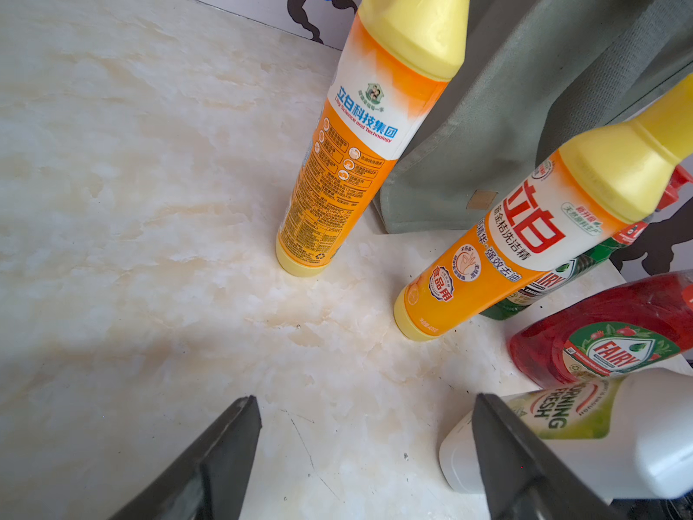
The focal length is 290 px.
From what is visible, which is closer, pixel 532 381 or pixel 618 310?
pixel 618 310

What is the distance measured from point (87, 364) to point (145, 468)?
0.066 m

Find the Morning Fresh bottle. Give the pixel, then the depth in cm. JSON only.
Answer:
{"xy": [647, 432], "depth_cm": 12.6}

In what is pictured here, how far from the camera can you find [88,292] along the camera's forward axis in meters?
0.200

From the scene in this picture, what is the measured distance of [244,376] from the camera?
0.690 feet

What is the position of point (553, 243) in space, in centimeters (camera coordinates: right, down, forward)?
(11.8, -0.9, 15.7)

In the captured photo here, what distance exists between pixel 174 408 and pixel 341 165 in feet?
0.564

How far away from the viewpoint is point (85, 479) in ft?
0.529

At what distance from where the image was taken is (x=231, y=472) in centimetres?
8.4

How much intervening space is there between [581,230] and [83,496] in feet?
0.935

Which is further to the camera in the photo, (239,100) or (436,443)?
(239,100)

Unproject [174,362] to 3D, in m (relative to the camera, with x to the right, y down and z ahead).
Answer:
(-0.111, 0.062, 0.199)

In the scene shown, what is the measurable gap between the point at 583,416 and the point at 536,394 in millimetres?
58

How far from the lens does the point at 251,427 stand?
0.095m

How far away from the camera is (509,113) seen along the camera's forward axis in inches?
8.99

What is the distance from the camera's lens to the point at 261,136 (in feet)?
1.098

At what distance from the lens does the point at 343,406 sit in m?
0.226

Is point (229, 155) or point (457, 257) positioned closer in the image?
point (457, 257)
